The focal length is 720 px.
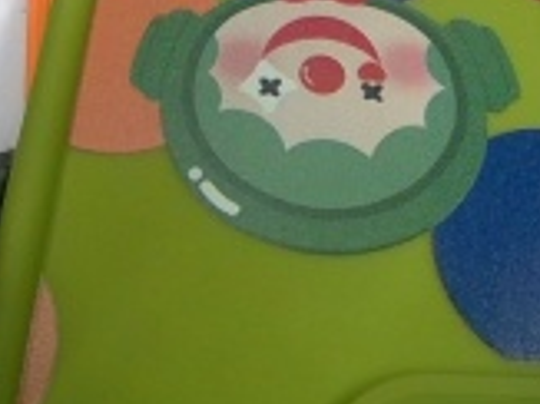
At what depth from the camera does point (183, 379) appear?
0.07 metres

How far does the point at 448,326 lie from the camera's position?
0.07 meters

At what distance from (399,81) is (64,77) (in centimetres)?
3.8

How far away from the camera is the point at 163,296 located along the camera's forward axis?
7.1 centimetres

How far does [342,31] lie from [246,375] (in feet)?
0.14

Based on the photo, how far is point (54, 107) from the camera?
7.9 centimetres

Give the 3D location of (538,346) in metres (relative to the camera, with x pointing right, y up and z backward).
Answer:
(0.025, -0.014, -0.070)

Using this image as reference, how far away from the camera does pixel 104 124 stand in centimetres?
7.9

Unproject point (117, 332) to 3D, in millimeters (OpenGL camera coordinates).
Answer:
(-15, -12, -70)

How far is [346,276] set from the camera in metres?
0.07

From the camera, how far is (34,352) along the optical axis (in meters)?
0.07

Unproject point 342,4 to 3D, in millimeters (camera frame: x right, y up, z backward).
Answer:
(9, 24, -88)

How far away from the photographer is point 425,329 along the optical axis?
7.0 cm

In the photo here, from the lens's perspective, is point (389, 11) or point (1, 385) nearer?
point (1, 385)

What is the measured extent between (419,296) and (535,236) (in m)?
0.01

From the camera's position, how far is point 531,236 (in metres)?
0.07
